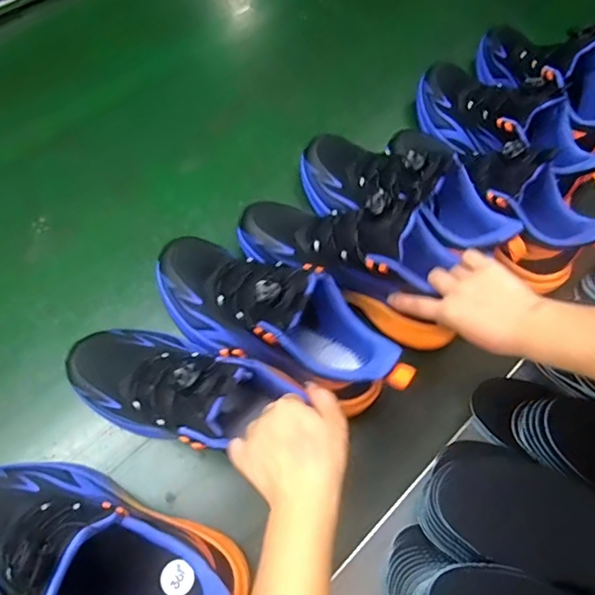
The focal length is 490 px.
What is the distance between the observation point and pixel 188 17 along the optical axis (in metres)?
0.748

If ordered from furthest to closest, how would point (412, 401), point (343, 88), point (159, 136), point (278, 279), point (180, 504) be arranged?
1. point (343, 88)
2. point (159, 136)
3. point (412, 401)
4. point (180, 504)
5. point (278, 279)

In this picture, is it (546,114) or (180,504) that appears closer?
(180,504)

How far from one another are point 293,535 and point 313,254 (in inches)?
10.79

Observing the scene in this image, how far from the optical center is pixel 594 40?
22.27 inches

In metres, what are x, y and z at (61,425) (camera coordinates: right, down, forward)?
(-0.232, 0.126, 0.487)

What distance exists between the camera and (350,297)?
535 mm

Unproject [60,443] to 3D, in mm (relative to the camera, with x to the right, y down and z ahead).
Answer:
(-228, 141, 478)

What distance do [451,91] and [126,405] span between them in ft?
1.787

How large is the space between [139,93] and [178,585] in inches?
23.71

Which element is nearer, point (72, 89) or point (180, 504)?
point (180, 504)

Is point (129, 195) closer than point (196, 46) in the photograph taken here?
Yes

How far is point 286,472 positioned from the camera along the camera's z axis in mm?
328

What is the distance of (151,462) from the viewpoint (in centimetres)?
47.6

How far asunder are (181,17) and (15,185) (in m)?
0.363

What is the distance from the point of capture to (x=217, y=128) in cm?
66.2

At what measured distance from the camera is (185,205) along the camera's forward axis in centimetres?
60.5

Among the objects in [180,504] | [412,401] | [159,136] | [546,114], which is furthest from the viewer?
[159,136]

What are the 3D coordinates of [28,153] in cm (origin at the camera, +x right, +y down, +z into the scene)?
(-33.3, -17.9, 61.8)

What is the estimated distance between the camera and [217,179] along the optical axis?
0.628 metres

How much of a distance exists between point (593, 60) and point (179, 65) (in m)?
0.548

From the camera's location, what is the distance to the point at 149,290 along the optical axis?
0.542 meters

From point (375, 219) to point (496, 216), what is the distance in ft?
0.492
